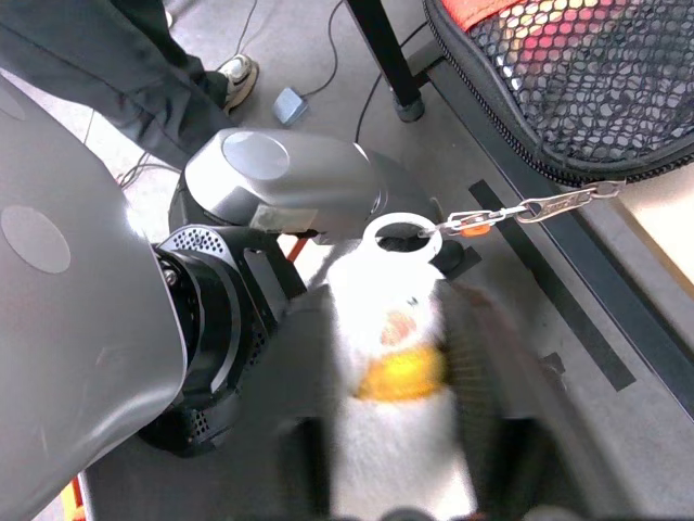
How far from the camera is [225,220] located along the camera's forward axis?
0.333m

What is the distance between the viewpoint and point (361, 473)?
0.079 m

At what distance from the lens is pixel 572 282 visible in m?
0.784

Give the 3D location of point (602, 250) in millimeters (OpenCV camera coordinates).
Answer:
(448, -17, 729)

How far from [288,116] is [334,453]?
109.0 centimetres

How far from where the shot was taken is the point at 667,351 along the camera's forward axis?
2.151 feet

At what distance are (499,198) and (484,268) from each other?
15.7cm

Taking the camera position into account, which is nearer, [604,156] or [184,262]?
[604,156]

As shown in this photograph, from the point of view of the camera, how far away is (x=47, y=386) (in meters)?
0.118

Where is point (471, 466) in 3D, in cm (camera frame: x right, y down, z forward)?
(2.2, 3.5, 7.1)

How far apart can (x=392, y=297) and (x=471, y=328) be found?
1.7 cm

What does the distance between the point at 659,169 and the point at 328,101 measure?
0.998 m

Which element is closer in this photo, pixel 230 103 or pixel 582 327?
pixel 582 327

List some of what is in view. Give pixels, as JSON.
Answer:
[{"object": "metal ring", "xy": [401, 232]}]

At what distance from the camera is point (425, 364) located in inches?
3.20

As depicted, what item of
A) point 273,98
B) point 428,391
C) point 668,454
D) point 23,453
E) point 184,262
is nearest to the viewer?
point 428,391

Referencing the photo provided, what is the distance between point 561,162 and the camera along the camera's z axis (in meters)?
0.156

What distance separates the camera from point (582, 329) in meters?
0.768
